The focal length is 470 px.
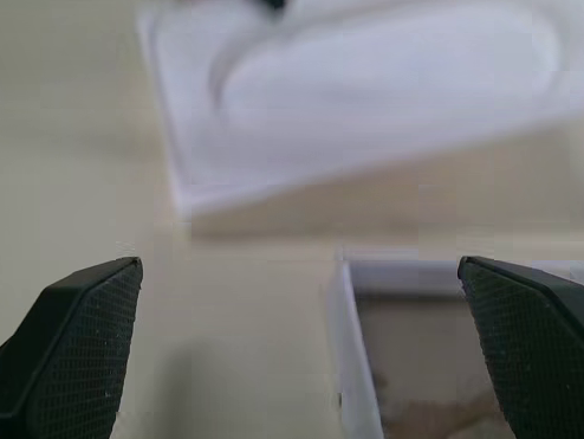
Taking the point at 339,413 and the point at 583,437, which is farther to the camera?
the point at 339,413

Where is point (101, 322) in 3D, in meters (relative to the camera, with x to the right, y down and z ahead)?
(-0.032, 0.017, 0.075)

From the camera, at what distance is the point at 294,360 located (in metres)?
0.13

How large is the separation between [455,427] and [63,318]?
0.11 metres

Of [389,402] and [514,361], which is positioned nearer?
[514,361]

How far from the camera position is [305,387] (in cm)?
12.5

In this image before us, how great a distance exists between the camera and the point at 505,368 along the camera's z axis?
0.08 metres

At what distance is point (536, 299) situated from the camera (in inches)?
3.00

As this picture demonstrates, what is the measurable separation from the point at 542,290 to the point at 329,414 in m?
0.07

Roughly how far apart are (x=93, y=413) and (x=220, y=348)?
0.06 meters

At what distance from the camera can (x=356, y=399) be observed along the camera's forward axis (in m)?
0.12

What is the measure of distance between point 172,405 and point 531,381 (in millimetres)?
76

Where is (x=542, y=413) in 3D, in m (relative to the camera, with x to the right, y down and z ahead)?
(0.039, 0.030, 0.073)

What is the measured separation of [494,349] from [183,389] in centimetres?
7.1

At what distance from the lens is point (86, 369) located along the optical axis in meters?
0.07

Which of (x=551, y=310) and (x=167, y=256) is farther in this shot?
(x=167, y=256)

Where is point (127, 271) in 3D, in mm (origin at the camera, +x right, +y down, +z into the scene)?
(-33, 10, 90)

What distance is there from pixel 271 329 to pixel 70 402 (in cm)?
7.6

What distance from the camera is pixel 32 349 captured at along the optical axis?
59 millimetres

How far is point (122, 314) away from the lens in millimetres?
85

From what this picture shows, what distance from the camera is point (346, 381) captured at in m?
0.13
